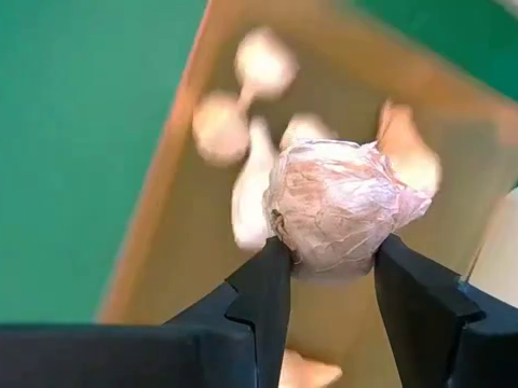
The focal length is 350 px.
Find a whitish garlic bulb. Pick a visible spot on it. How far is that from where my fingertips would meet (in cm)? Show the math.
Where the fingertips would meet: pixel (332, 258), depth ≈ 11.0 cm
Whitish garlic bulb: pixel (218, 124), depth ≈ 19.7 cm
Forward = object depth − fingertip depth = 19.7 − 11.0 = 8.7 cm
Right of the fingertips ≈ -5.6 cm
Down from the fingertips ≈ -6.0 cm
Distance = √(forward² + right² + down²) = √(8.7² + (-5.6)² + (-6.0)²) = 12.0 cm
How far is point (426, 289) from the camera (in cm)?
7.1
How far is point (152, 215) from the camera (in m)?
0.221
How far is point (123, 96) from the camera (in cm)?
20.5
